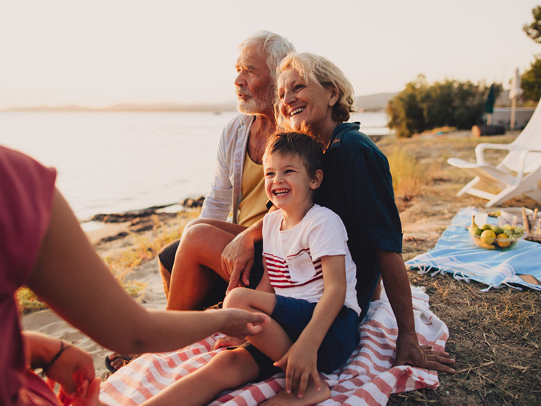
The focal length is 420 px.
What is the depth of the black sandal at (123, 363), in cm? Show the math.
Endpoints: (110, 373), (139, 354)
Real size ≈ 21.4 cm
Size in pixels = sqrt((139 - 110)^2 + (373 - 354)^2) = 35 px
Depth = focal length * real size / size in pixels = 420 * 21.4 / 35 = 256.8 cm
